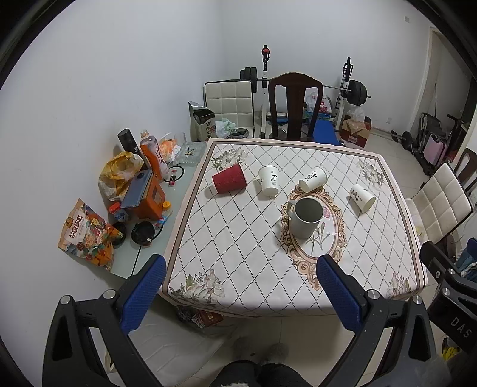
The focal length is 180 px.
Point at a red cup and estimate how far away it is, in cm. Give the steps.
Location: (231, 179)
Endpoints: (214, 185), (243, 174)
Size in pixels = √((243 − 214)² + (185 − 174)²) = 31 px
Physical size ≈ 10.3 cm
Depth = focal length × physical size ÷ size in pixels = 180 × 10.3 ÷ 31 = 59.8 cm
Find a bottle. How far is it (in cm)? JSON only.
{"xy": [149, 147], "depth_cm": 58.5}
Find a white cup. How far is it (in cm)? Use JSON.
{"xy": [317, 178], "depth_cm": 58.5}
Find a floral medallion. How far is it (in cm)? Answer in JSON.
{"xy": [328, 238], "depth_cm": 50.7}
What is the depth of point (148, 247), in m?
0.534
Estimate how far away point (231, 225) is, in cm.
56.5
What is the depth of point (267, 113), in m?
2.343
